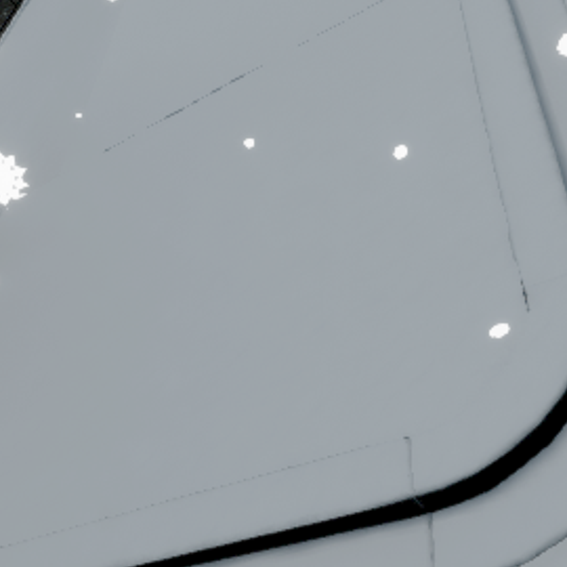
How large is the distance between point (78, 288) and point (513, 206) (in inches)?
162

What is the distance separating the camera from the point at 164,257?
5.99 metres

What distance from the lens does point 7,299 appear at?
7.22 metres

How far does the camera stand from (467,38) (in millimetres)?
5620

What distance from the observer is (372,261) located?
4.44m

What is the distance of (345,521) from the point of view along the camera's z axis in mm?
3325

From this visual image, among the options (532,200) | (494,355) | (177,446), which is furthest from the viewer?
(177,446)

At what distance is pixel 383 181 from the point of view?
4964 millimetres

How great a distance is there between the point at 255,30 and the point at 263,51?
663 mm

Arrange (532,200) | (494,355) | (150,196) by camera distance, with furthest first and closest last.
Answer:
(150,196), (532,200), (494,355)

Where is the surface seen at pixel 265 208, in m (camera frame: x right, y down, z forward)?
(-0.11, -0.55, 5.61)

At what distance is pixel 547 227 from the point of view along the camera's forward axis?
12.4 feet

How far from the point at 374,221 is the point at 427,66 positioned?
171cm

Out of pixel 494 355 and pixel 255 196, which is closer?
pixel 494 355

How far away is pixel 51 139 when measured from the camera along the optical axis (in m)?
11.1

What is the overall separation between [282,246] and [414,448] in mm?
2255

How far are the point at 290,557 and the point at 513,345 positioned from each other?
165 cm

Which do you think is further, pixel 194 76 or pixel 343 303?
pixel 194 76

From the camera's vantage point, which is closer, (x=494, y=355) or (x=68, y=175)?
(x=494, y=355)

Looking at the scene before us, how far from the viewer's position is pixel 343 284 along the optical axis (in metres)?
4.45

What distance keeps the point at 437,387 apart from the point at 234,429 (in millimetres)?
1337

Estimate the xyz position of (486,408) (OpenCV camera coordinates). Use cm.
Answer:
(101, 62, 317)

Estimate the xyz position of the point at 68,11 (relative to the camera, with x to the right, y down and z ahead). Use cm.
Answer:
(-421, -528, 1530)
